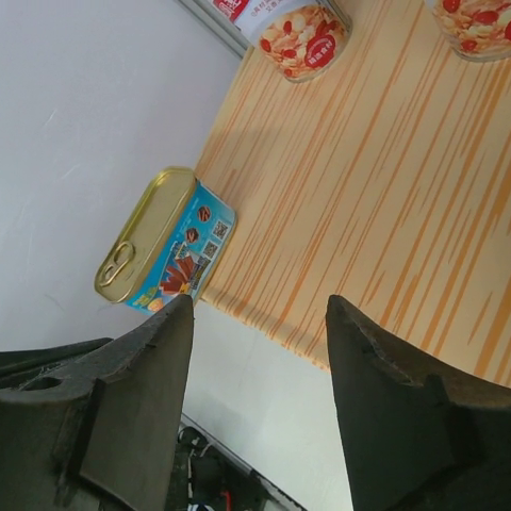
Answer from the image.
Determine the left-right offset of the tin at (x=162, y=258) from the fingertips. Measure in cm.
Left by 6.2 cm.
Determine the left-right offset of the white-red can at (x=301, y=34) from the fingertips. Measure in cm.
Right by 2.9 cm.
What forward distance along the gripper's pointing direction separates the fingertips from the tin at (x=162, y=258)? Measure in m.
0.082 m.
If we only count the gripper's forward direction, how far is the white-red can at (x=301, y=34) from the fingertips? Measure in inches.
8.4 in.
